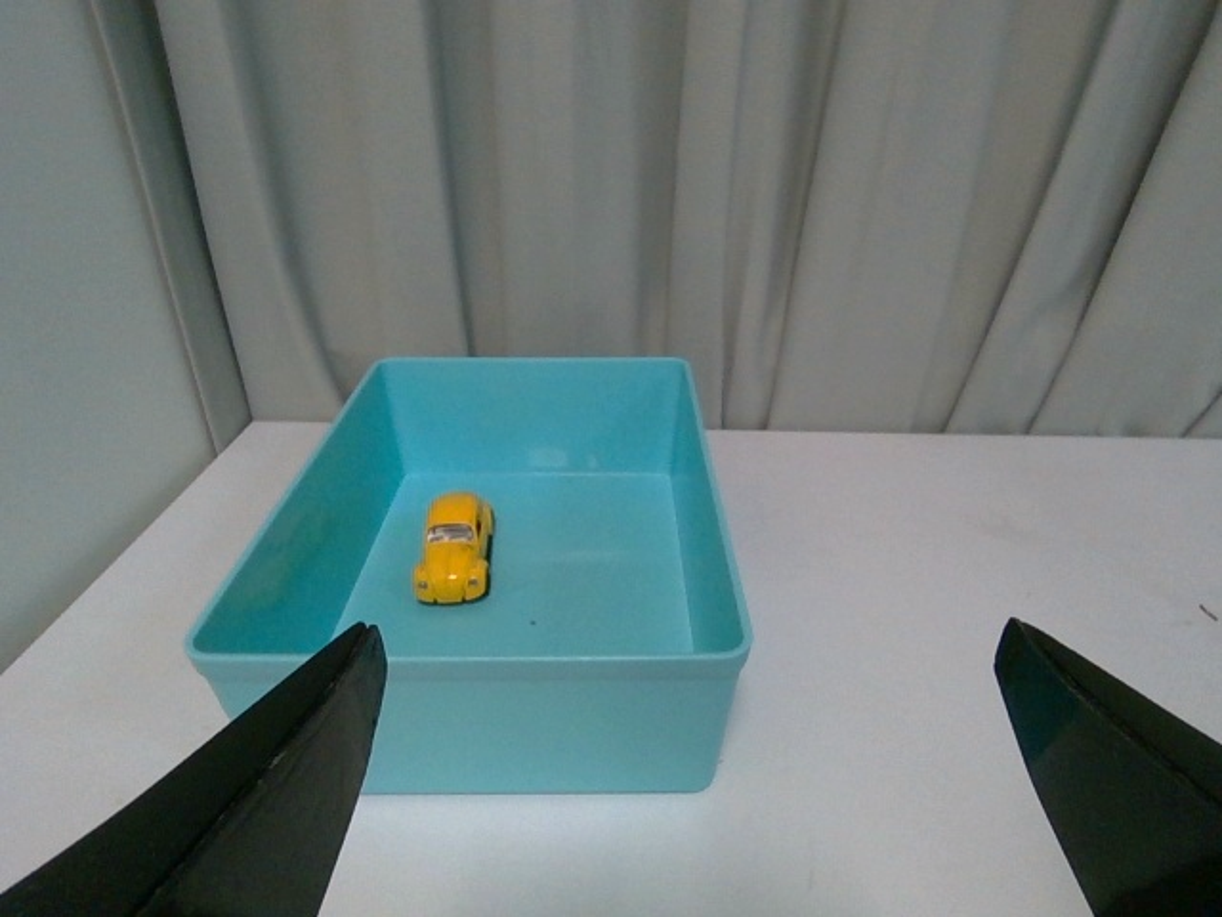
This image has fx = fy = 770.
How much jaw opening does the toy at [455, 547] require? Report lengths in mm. 42 mm
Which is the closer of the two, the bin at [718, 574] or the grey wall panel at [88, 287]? The bin
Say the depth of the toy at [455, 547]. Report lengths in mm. 476 mm
